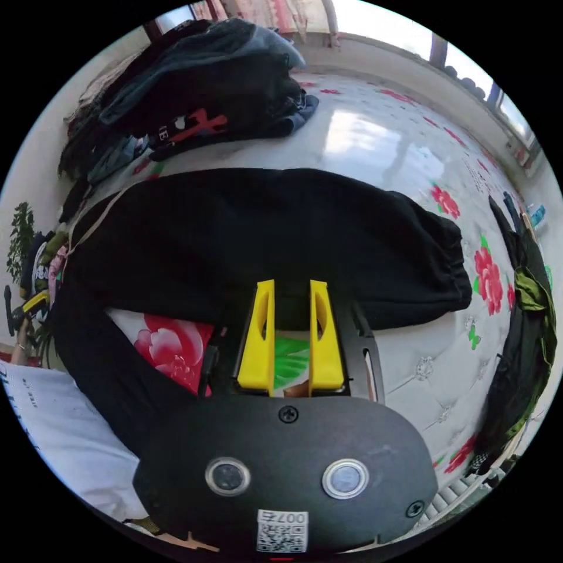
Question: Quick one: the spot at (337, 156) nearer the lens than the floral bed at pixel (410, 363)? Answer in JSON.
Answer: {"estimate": false}

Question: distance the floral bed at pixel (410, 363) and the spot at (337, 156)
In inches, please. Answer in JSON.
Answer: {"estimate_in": 14.3}

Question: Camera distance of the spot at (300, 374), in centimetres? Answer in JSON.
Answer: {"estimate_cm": 17.2}

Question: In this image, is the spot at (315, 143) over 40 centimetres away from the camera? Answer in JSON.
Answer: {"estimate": false}

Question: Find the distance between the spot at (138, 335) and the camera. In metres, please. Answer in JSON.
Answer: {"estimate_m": 0.201}

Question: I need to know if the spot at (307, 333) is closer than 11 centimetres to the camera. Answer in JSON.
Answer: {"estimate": false}

